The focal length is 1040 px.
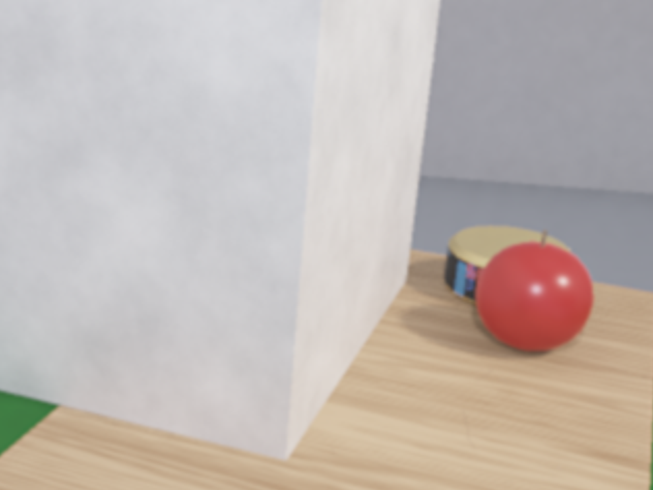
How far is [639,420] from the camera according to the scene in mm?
569

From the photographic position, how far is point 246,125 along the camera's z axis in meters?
0.45

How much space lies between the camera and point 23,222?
502mm

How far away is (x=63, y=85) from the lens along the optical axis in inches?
18.60

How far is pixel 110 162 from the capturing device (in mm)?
477

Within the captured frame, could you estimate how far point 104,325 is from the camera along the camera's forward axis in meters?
0.51

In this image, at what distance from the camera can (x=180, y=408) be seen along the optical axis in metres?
0.51

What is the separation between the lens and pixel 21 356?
528 mm
